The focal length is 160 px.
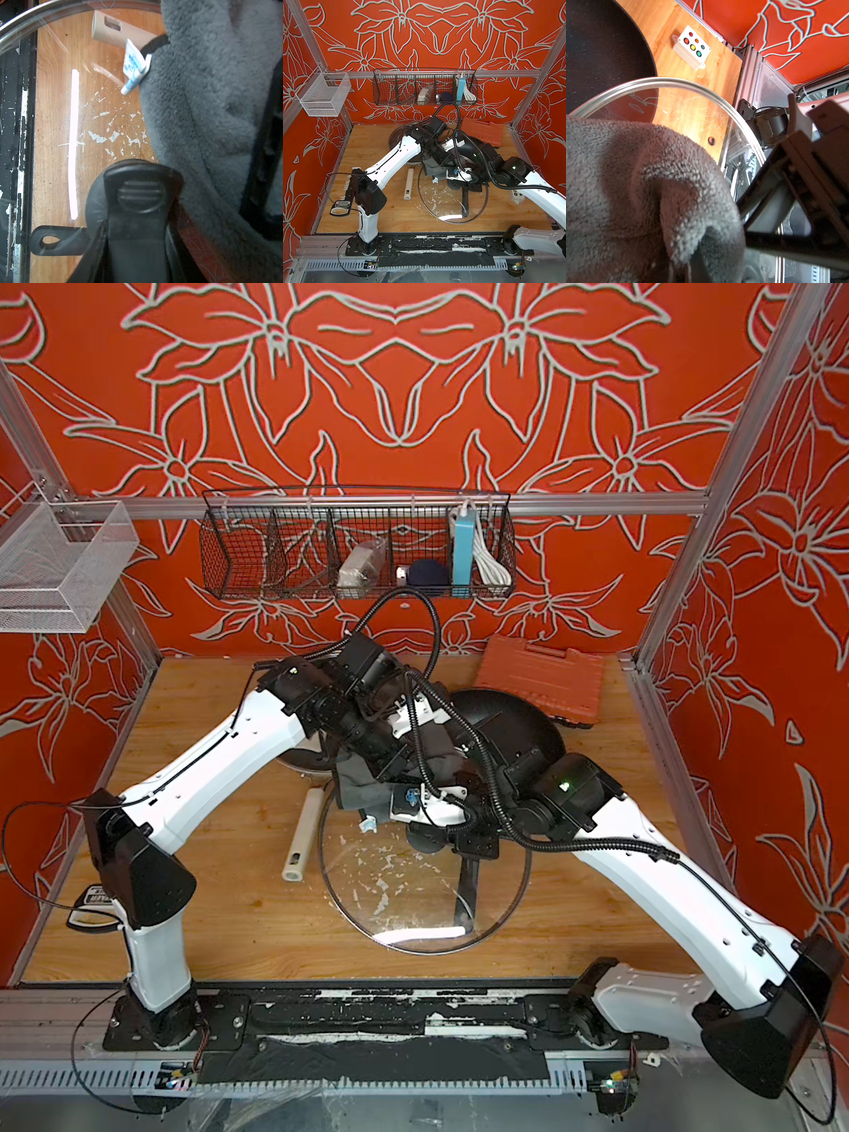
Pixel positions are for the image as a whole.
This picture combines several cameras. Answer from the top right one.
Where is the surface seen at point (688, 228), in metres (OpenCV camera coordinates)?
(-0.008, 0.034, 0.067)

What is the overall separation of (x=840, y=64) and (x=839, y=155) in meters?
0.673

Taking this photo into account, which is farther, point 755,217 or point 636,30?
point 636,30

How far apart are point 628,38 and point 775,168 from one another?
0.304 meters

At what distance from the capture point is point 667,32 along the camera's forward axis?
38.8 centimetres

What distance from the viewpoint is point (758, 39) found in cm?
57.1

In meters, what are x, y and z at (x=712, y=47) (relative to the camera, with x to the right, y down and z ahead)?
(0.012, -0.262, 0.477)

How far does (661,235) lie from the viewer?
88mm

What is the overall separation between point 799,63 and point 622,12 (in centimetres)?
60.4

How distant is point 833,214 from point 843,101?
337mm

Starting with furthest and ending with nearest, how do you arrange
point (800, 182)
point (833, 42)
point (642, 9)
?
point (833, 42), point (642, 9), point (800, 182)

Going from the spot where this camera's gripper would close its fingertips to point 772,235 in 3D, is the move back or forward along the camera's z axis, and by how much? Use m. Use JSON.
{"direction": "forward", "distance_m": 0.019}

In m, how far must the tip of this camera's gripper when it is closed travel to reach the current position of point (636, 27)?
0.297

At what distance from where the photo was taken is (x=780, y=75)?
0.681 metres

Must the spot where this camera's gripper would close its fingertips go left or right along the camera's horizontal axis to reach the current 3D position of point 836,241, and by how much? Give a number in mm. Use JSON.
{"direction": "right", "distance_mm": 79}

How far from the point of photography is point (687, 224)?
67 millimetres

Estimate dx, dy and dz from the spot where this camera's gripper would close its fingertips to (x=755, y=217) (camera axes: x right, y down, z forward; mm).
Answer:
(52, 6, 36)

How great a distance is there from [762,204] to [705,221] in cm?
7.6

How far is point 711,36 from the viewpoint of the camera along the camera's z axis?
483mm

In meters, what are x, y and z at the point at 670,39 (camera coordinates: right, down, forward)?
(-0.098, -0.246, 0.392)

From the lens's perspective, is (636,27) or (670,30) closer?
(636,27)

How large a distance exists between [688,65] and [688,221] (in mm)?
414

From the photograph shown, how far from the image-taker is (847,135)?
3.59 inches

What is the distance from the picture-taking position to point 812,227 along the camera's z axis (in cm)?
9.9

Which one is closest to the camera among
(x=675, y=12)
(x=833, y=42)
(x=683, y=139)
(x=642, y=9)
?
(x=683, y=139)

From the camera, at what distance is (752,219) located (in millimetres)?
131

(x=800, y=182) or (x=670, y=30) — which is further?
(x=670, y=30)
